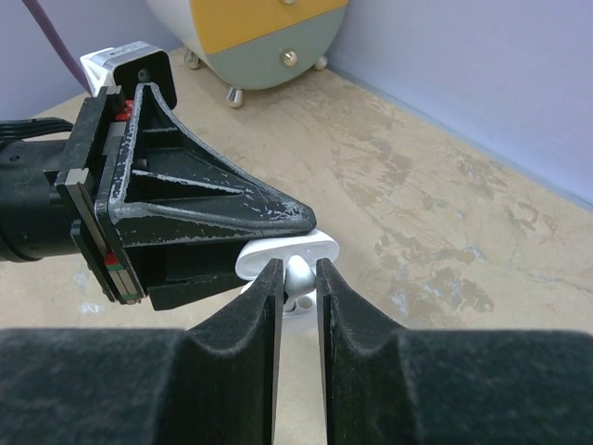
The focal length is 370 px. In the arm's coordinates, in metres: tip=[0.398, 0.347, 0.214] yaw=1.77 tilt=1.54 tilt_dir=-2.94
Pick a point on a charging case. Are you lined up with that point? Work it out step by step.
Charging case: pixel (285, 251)
Spot straight below the gripper: (303, 386)
Gap right in the picture ≈ -0.006 m
Gap up in the picture ≈ 0.009 m
Picture right, in the arm's axes = (cos(yaw), sin(yaw)) = (cos(1.77), sin(1.77)) = (-0.198, 0.980)
Picture up, in the arm's axes = (-sin(yaw), cos(yaw)) = (-0.980, -0.198)
Move = gap right × picture right + gap up × picture up = -0.006 × (-0.198, 0.980) + 0.009 × (-0.980, -0.198) = (-0.008, -0.008) m
Target = tip + move = (0.398, 0.347) + (-0.008, -0.008) = (0.390, 0.339) m
Distance to move = √((-0.008)² + (-0.008)²) = 0.011 m
Lined up (within 0.02 m)? 0.011 < 0.02, so yes
